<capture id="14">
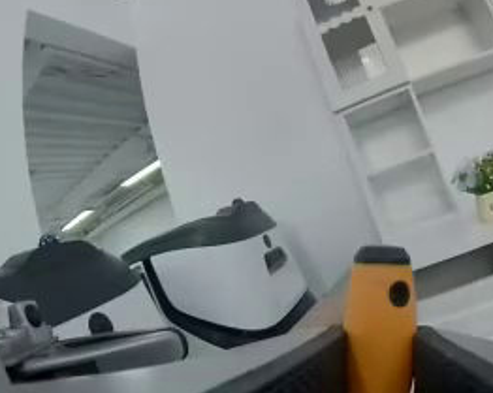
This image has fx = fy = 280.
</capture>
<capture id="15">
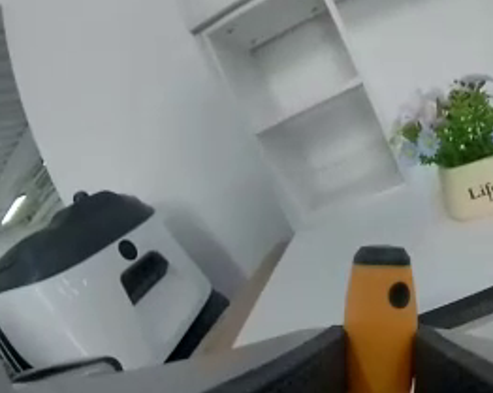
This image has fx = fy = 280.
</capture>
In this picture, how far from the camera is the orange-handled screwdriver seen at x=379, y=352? 0.09 m.
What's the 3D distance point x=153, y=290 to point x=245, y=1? 0.69 m.
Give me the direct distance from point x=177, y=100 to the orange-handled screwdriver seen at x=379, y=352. 1.00 m.
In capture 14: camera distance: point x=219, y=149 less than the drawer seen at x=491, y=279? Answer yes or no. No.
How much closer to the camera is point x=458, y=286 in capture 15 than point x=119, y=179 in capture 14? 4.23 m.
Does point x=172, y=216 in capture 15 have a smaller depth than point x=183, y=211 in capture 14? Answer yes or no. Yes.
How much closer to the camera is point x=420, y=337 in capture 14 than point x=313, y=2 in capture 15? 0.53 m.
